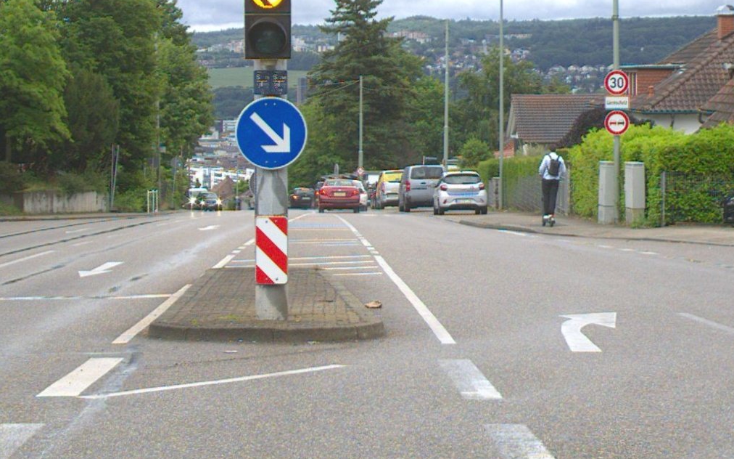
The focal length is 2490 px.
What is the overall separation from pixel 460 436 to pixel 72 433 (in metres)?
2.06

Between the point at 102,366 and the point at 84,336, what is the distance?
3.14 metres

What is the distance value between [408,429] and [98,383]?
3378 mm

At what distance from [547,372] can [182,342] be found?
4.21 meters

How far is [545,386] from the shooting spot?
53.7ft

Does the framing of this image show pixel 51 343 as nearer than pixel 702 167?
Yes

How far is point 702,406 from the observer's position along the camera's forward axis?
1476cm

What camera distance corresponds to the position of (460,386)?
633 inches

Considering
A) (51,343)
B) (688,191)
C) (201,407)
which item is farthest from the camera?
(688,191)

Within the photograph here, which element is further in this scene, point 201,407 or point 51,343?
point 51,343

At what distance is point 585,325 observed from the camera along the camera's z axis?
2169 cm

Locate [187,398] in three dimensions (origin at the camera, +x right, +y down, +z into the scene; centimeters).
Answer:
(-109, 102, 1511)

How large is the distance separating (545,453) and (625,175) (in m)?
49.2

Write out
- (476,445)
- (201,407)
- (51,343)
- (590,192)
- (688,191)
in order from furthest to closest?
1. (590,192)
2. (688,191)
3. (51,343)
4. (201,407)
5. (476,445)

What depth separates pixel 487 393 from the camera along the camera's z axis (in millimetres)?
15425

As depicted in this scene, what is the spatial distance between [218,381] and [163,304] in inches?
337

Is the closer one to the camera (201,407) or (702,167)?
(201,407)

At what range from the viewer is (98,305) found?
24.8 metres

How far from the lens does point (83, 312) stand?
23.6 metres

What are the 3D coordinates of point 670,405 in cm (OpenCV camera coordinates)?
(181, 104, 1485)

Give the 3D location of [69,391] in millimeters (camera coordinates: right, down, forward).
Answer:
(-1851, 1002, 15544)

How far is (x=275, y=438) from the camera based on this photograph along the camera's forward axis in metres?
13.2

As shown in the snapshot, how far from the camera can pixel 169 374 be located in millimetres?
16724
